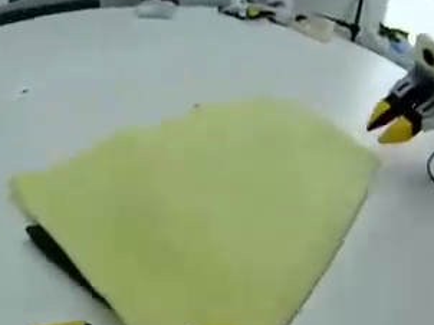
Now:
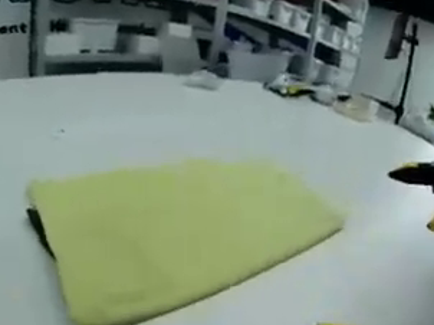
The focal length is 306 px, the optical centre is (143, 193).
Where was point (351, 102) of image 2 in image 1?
[308, 22]
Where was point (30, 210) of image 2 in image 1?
[31, 228]
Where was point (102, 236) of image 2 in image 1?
[150, 246]
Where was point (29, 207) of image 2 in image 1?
[28, 224]
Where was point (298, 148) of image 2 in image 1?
[291, 78]
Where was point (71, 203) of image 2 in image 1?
[82, 201]
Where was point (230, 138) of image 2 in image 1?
[222, 73]
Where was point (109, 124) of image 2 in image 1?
[79, 73]
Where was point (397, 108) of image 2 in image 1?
[352, 26]
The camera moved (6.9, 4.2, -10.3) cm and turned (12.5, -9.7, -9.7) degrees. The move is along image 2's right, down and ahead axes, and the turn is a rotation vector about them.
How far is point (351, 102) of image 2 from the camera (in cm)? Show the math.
Same point in image 1: (308, 22)
Lens distortion: too large to triangulate
Depth by eye ≈ 132.2 cm
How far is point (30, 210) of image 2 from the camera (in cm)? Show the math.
Same point in image 1: (31, 228)
Lens distortion: too large to triangulate
Depth by eye ≈ 31.4 cm
